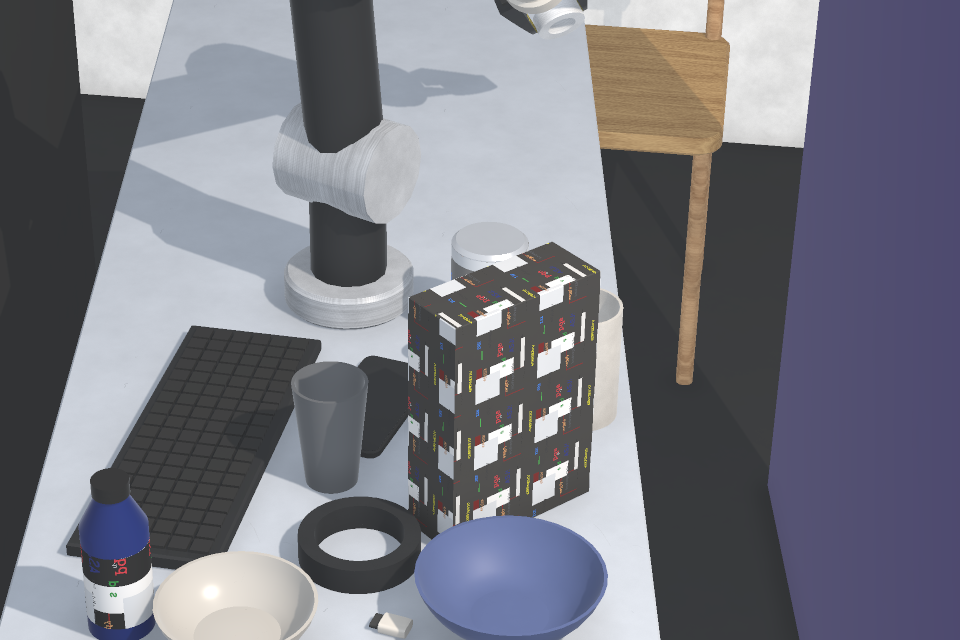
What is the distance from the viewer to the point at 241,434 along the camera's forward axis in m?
1.96

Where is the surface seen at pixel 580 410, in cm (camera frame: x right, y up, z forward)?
(8.6, -7.7, 186.6)

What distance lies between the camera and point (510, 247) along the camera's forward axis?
2.07 meters

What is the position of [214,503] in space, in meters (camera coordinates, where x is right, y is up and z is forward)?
(-0.228, -0.157, 1.869)

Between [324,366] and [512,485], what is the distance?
19.9 centimetres

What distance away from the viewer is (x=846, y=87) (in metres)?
2.78

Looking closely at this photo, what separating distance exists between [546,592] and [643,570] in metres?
0.09

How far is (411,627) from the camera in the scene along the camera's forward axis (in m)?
1.76

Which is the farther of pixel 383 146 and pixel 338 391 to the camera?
pixel 383 146

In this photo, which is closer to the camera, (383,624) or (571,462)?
(383,624)

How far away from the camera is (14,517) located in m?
2.61

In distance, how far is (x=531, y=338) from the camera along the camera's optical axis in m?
1.78

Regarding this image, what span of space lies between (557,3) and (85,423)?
0.68 m

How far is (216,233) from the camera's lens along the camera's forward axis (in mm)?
2306

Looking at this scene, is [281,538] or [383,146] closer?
[281,538]

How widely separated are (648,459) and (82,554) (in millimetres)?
1852

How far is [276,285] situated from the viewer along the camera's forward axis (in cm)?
221.6

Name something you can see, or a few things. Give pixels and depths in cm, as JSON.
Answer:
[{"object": "keyboard", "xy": [209, 438], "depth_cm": 195.2}]
